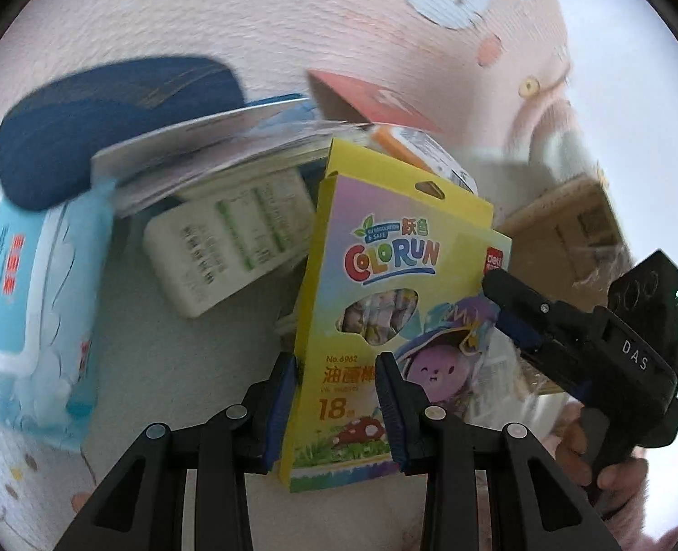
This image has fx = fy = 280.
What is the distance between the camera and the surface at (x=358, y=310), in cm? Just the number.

13.0

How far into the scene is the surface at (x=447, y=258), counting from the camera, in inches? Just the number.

5.8

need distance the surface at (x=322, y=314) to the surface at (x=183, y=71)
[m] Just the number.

0.147

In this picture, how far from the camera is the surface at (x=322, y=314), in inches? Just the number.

4.8

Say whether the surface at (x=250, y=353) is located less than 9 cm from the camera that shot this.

no

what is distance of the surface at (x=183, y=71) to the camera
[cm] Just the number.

10.4

